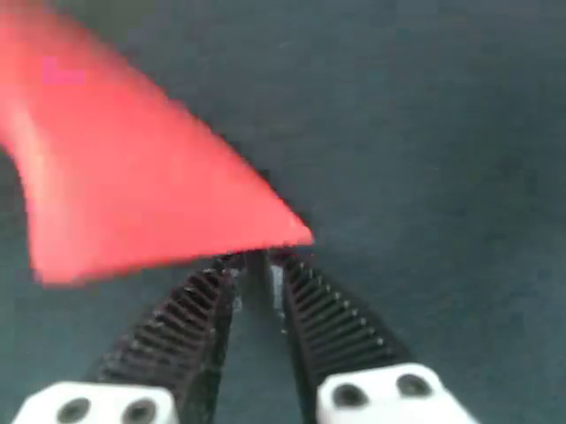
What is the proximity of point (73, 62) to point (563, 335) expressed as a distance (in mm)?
179

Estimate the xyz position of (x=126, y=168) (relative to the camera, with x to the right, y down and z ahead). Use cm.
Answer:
(-3.9, -1.0, 10.3)

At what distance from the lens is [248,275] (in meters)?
0.124

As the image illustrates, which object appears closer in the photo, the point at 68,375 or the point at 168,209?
the point at 168,209

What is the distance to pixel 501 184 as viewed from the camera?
117mm

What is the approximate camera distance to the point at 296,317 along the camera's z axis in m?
0.098

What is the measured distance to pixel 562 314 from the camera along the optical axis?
14.1cm

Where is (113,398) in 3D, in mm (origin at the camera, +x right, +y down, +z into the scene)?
(-30, 36, 74)

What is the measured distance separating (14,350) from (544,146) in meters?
0.178

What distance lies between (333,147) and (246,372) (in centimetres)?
8.8

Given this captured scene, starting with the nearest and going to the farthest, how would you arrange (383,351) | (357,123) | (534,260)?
1. (383,351)
2. (357,123)
3. (534,260)

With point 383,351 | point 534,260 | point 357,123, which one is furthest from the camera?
point 534,260

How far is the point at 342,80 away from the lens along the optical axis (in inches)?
4.03

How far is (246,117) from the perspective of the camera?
0.105 meters

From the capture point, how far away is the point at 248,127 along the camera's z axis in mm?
106

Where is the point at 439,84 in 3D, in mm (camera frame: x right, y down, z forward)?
(42, -31, 104)

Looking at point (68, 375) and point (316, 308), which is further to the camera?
point (68, 375)

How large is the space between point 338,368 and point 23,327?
4.22 inches

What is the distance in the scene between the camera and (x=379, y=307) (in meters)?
0.135

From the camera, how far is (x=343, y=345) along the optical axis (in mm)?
89

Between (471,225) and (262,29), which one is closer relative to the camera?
(262,29)

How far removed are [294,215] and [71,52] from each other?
7.0cm
